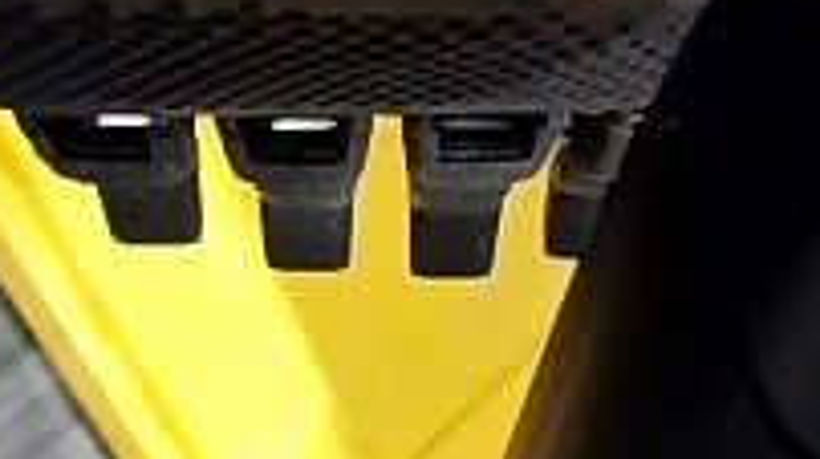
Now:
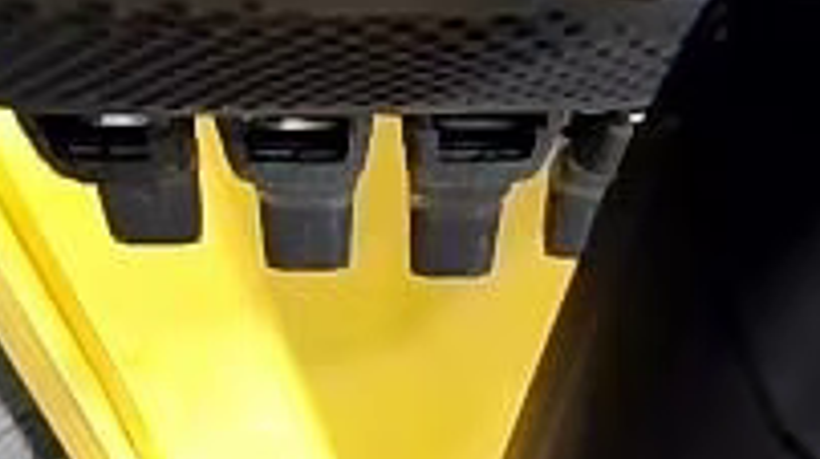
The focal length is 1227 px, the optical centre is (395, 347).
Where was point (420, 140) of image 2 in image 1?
on the gripper
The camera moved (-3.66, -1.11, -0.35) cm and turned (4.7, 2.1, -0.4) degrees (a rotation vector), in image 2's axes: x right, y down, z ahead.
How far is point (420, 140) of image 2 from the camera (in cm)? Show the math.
Same point in image 1: it moves with the camera, so can't triangulate
Depth ≈ 13.3 cm
